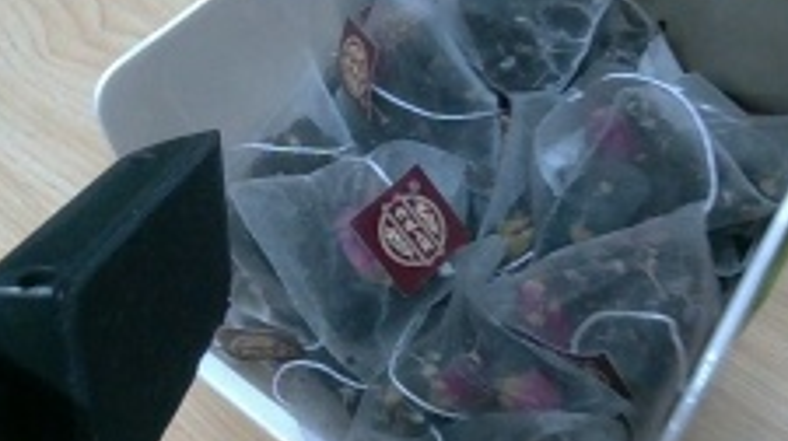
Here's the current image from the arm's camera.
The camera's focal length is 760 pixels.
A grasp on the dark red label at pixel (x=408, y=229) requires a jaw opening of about 19 mm.
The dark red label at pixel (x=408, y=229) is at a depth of 160 mm.
